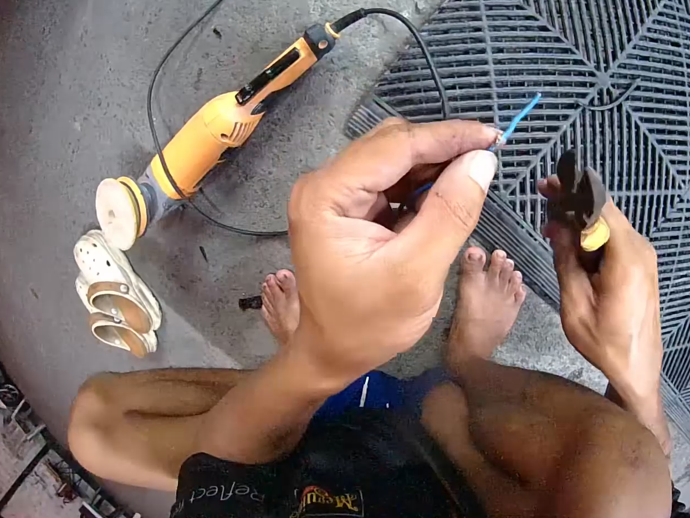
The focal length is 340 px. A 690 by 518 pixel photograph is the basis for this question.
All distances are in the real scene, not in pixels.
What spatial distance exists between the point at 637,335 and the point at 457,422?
181 mm

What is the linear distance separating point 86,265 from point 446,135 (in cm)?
75.4

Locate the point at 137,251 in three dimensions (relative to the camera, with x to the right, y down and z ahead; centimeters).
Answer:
(-43.6, -0.7, 61.8)

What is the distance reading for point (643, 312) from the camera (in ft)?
0.441

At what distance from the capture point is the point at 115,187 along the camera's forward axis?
0.372 m

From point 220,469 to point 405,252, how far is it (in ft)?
0.764

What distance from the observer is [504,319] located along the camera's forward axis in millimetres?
418

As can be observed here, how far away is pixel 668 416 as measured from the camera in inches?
16.72

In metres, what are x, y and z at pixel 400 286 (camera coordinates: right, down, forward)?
(0.019, 0.010, 0.118)

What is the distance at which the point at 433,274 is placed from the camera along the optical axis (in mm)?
119

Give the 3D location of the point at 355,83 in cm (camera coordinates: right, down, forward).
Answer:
(0.9, -21.1, 37.5)

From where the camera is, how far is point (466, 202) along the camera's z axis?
0.113m

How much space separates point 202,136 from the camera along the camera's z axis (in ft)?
1.241

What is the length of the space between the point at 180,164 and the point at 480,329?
444 millimetres

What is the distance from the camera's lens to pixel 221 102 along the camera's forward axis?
36.9 cm

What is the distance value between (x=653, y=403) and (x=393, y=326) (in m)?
0.216

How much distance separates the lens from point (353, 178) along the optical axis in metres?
0.116

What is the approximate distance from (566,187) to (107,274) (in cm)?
79.3
